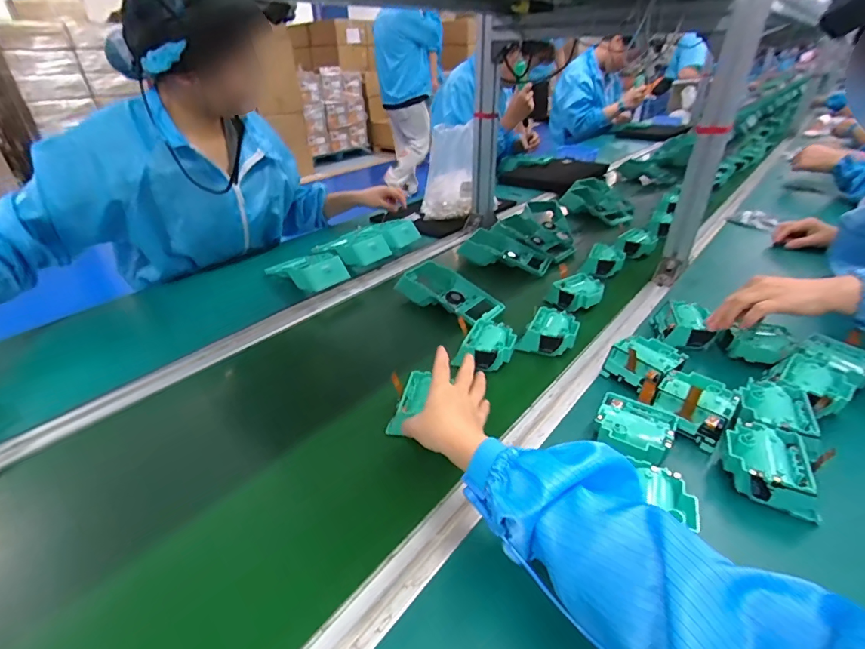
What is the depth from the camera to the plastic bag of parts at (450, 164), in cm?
105.7
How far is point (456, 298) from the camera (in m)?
0.72
